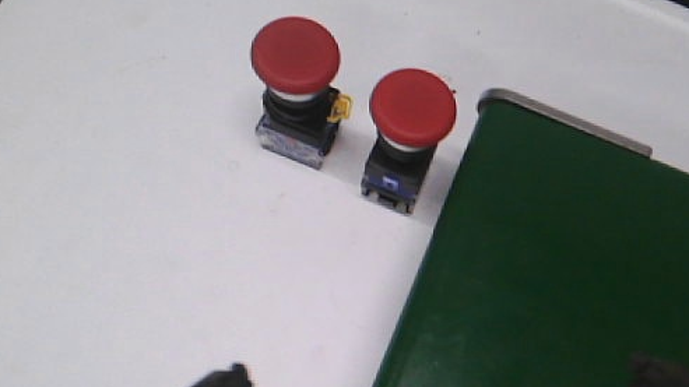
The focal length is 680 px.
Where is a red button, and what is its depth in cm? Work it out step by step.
Pixel: (295, 59)
Endpoints: (252, 55), (338, 55)
Size in the image = 338 - 252 = 86 px
Physical size ≈ 3.7 cm
Distance from the camera = focal length * physical size / size in the image = 680 * 3.7 / 86 = 29.3 cm
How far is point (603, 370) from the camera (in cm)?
27.8
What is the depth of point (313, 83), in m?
0.294
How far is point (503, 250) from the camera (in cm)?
28.9
